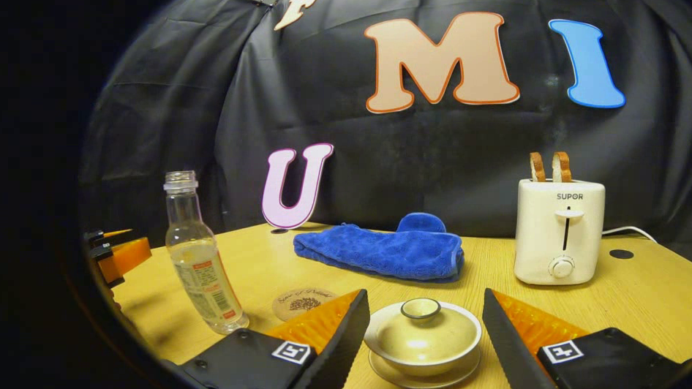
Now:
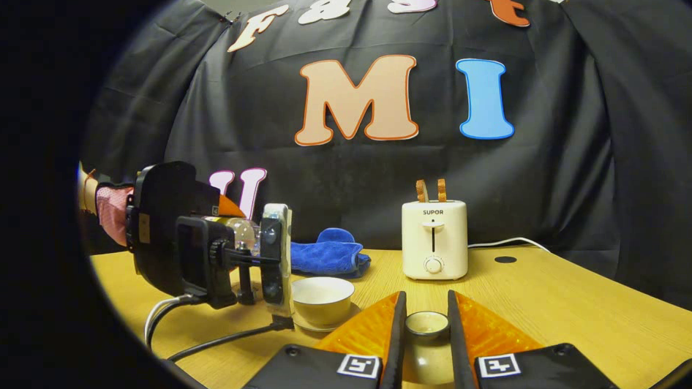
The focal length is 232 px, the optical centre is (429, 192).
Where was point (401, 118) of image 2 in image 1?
[498, 78]
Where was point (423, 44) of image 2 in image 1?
[505, 2]
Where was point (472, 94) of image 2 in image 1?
[574, 56]
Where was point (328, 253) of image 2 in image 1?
[415, 248]
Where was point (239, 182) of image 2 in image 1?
[302, 160]
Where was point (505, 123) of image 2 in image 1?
[615, 90]
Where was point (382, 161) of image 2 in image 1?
[476, 130]
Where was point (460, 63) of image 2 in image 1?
[553, 24]
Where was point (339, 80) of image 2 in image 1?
[415, 39]
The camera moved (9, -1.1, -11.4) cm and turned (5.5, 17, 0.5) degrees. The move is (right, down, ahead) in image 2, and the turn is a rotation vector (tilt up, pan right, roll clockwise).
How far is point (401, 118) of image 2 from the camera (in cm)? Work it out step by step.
In image 1: (498, 78)
Lens distortion: too large to triangulate
Depth ≈ 63.3 cm
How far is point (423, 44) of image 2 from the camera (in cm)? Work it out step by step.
In image 1: (505, 2)
Lens distortion: too large to triangulate
Depth ≈ 61.7 cm
